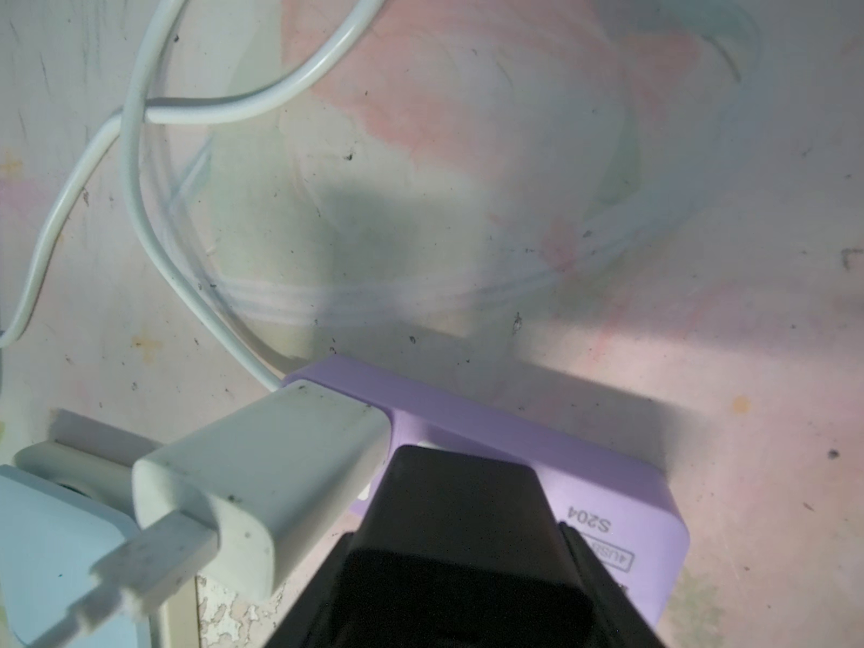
quick check: the purple power strip at [608, 493] left or right of the tool tip
(a) right
(b) left
Answer: a
Give the along-axis distance from the fingertip plane to the purple power strip at [608, 493].
Answer: 24 mm.
